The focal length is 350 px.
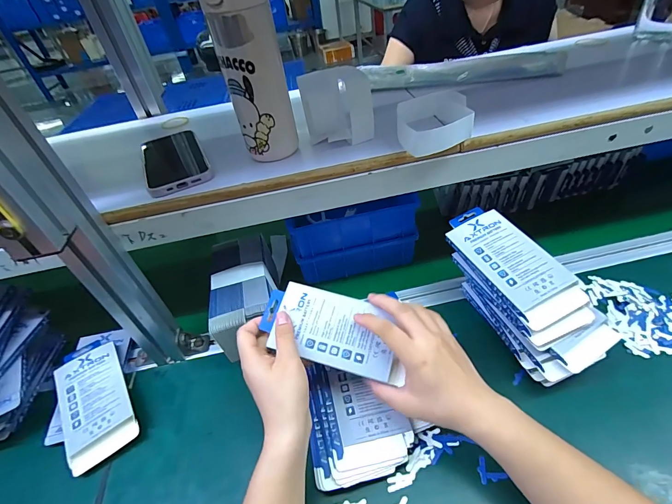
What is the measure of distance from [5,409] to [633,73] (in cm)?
104.6

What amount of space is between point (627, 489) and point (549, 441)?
6.4cm

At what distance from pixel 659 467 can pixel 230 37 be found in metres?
0.596

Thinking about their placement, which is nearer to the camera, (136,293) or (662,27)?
(136,293)

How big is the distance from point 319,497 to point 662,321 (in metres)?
0.468

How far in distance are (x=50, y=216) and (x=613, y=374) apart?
2.005 feet

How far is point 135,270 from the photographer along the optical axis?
1.406 ft

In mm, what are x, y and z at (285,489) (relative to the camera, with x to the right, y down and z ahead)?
(-44, 208, 307)

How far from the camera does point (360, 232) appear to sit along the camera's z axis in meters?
0.527

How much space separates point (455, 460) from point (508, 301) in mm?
181

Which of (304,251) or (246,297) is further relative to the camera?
(304,251)

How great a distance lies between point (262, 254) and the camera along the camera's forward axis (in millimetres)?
520

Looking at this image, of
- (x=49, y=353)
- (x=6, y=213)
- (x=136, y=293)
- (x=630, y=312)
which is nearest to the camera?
(x=6, y=213)

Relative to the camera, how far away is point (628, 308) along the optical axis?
1.525 feet

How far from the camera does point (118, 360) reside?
0.484 meters

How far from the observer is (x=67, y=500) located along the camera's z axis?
0.389 m

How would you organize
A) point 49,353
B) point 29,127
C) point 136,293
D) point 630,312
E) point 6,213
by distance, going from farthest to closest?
point 49,353
point 630,312
point 136,293
point 29,127
point 6,213

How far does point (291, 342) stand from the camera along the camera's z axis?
37.0cm

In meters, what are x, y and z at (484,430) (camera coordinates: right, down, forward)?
(0.134, 0.162, 0.317)

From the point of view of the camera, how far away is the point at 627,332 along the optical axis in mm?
445

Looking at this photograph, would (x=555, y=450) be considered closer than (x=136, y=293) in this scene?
Yes

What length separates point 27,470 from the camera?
0.418 m

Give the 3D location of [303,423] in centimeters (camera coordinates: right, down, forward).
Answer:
(-3.1, 16.3, 33.3)
